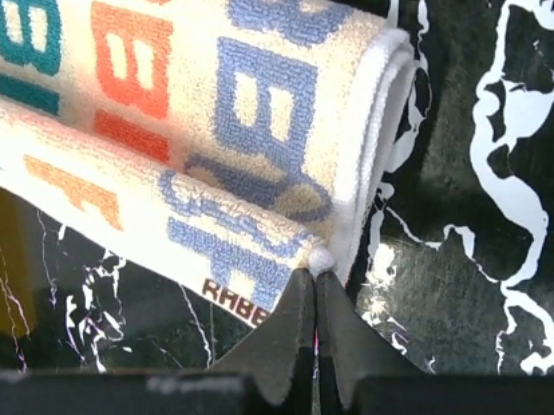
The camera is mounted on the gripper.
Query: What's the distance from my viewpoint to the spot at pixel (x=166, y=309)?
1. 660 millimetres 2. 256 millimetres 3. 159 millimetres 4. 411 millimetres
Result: 2
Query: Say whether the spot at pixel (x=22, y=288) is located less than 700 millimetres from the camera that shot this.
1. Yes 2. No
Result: 1
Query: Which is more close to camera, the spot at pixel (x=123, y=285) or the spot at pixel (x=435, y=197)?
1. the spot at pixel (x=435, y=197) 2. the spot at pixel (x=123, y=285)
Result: 1
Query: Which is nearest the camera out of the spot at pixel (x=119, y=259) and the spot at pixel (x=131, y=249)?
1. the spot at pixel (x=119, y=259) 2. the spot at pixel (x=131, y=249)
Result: 2
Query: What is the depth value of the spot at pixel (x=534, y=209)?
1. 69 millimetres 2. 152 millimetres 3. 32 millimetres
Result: 2
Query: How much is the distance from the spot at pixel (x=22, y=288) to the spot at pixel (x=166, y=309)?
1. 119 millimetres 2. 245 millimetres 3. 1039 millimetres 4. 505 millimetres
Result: 1
